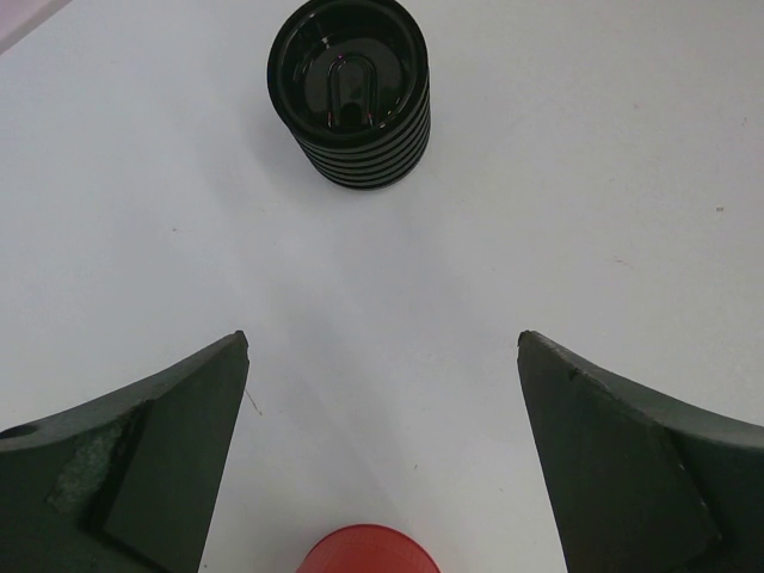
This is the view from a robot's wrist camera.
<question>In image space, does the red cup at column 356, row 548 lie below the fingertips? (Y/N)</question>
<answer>Y.</answer>
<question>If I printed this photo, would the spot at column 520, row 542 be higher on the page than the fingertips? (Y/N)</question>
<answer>N.</answer>
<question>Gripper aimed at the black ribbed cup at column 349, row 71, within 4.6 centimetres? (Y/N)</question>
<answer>Y.</answer>
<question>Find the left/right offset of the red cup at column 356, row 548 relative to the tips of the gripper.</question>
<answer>1.7 centimetres left.</answer>
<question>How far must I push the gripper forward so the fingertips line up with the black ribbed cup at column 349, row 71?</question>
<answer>19.5 centimetres.</answer>
